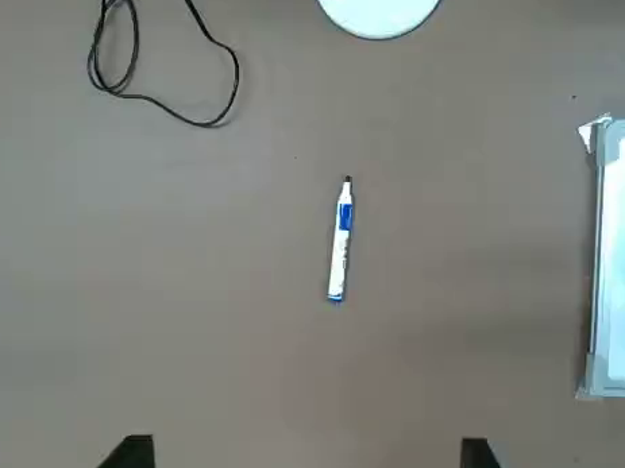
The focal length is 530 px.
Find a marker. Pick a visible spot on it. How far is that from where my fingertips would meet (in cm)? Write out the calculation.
Where the fingertips would meet: at (310, 445), depth ≈ 15.6 cm
Marker: at (346, 204), depth ≈ 56.3 cm
Ahead = object depth - fingertip depth = 56.3 - 15.6 = 40.7 cm
Right of the fingertips ≈ 1.7 cm
Down from the fingertips ≈ -12.7 cm
Distance = √(ahead² + right² + down²) = √(40.7² + 1.7² + (-12.7)²) = 42.7 cm
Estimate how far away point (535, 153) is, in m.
0.555
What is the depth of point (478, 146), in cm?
55.7
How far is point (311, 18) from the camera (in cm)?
54.8
